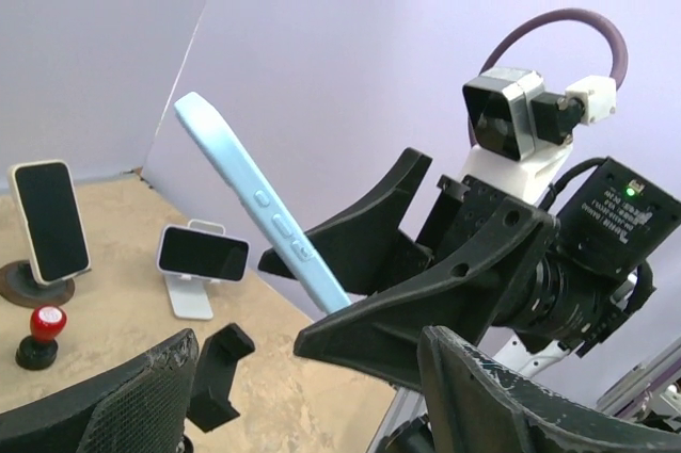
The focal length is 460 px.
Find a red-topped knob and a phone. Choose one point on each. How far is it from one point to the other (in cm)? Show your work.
Red-topped knob: at (49, 317), depth ≈ 50.9 cm
Phone: at (43, 191), depth ≈ 55.5 cm
Offset in the image plane ≈ 15.3 cm
Depth offset = 55.5 − 50.9 = 4.6 cm
Distance = √(offset in the image plane² + depth offset²) = √(15.3² + 4.6²) = 16.0 cm
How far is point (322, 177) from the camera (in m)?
0.883
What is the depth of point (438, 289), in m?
0.202
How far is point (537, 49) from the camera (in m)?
0.687
